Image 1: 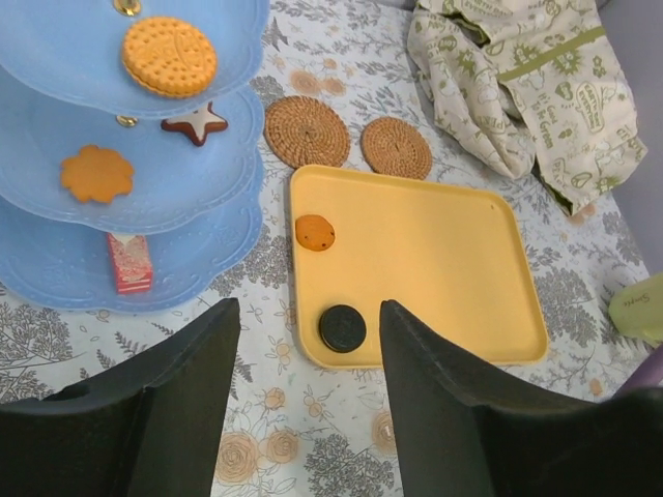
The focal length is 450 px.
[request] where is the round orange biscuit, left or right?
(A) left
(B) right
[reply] A
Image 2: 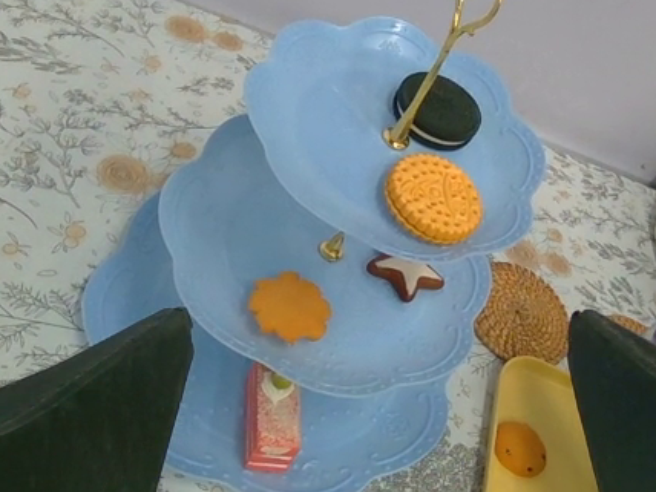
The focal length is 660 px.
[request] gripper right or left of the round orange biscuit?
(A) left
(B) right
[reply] A
